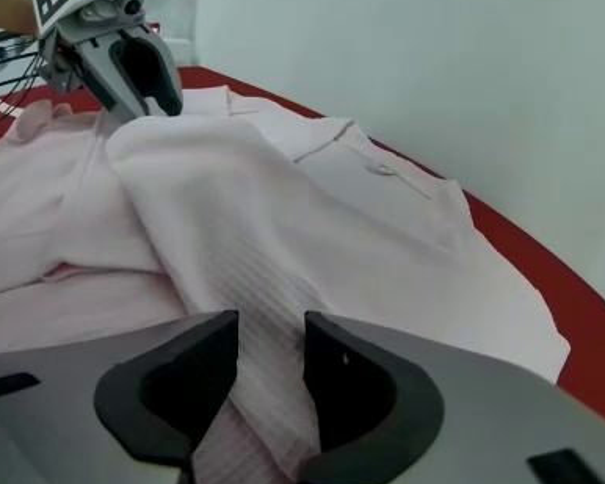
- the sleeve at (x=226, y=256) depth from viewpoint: 0.130m
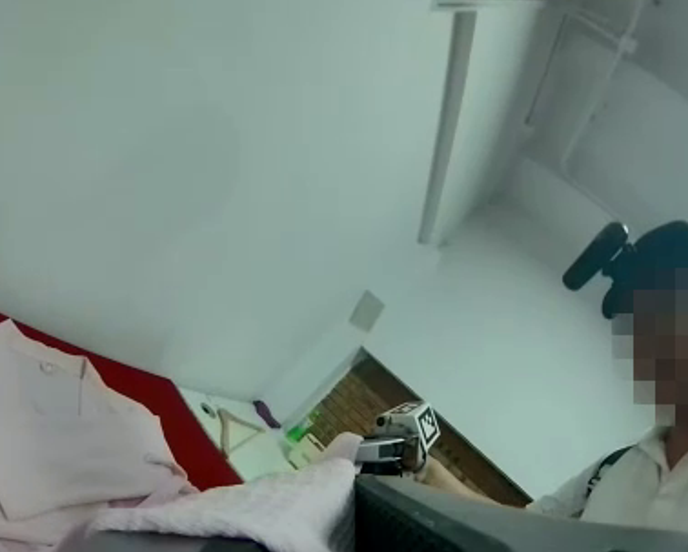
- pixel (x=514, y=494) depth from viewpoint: 1.125m
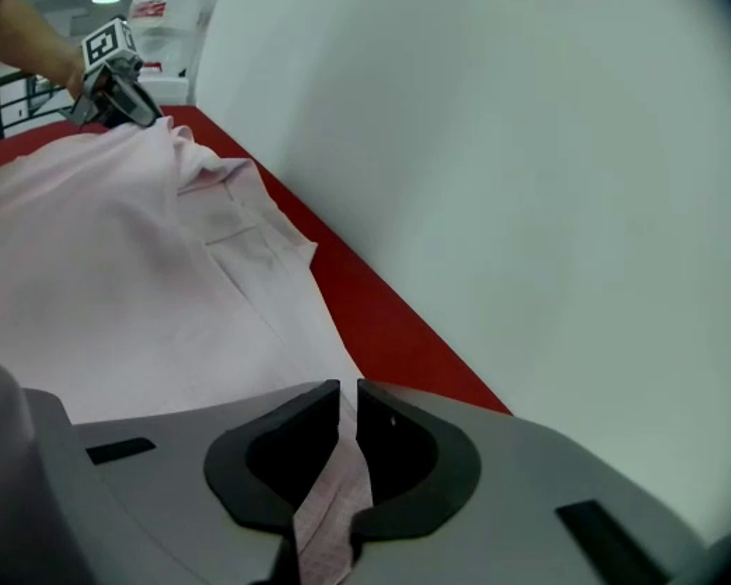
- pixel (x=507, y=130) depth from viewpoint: 0.117m
